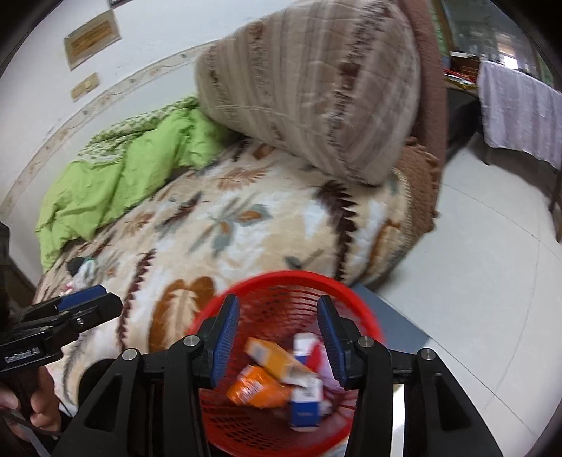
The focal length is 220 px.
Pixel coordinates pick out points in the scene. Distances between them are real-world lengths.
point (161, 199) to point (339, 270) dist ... 592 millimetres
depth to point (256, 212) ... 373 millimetres
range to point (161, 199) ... 624 millimetres
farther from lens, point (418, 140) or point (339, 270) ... point (418, 140)
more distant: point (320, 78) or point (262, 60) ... point (262, 60)
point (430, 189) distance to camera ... 385 millimetres
